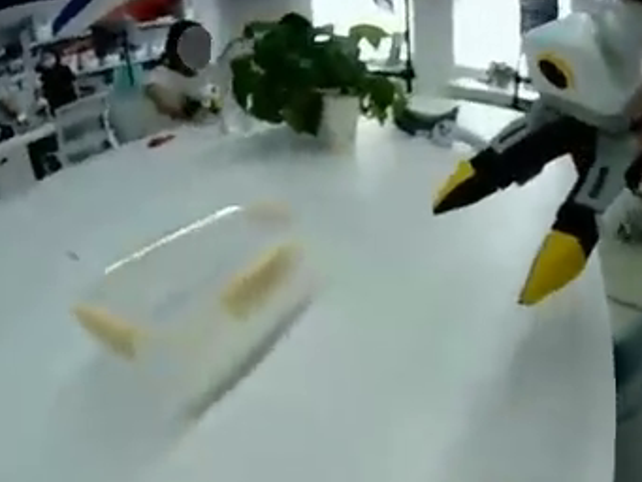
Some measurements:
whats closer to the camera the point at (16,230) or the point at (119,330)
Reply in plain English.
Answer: It looks like the point at (119,330) is nearer.
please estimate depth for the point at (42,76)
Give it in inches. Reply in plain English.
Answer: Somewhere near 136.1 in.
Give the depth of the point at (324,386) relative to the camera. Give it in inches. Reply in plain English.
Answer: 10.2 in, roughly.
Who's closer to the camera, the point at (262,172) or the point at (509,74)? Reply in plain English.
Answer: Should be the point at (262,172).
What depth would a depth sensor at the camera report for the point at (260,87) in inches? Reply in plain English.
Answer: The point at (260,87) sits about 30.0 in away.
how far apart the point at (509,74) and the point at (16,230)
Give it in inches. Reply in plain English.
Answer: About 165.0 in apart.
